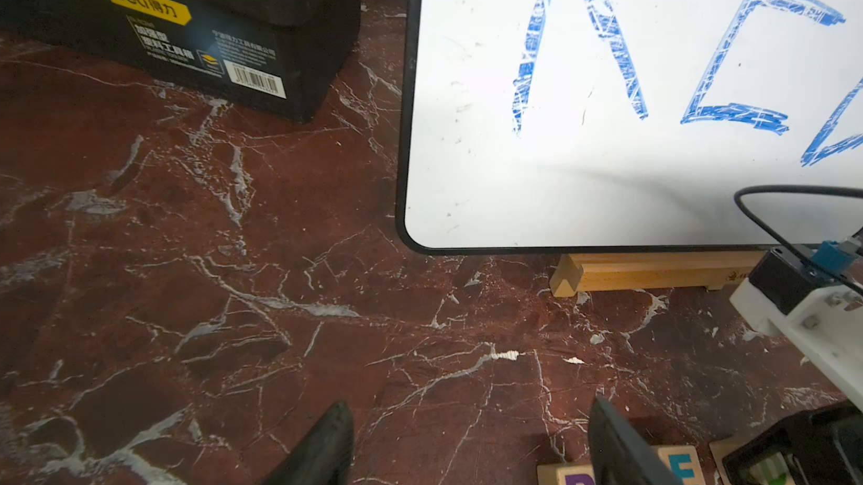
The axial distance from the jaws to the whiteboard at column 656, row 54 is 137 millimeters.
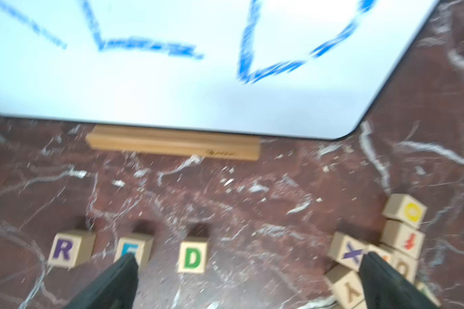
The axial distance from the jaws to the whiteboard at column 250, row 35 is 129 millimeters.
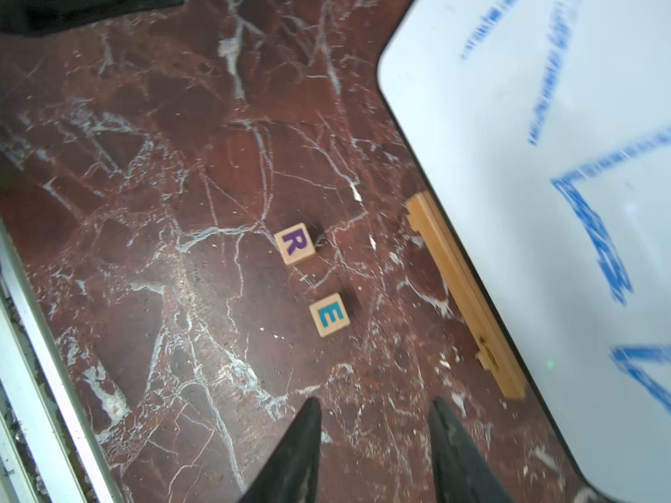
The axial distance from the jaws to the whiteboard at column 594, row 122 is 119 millimeters.
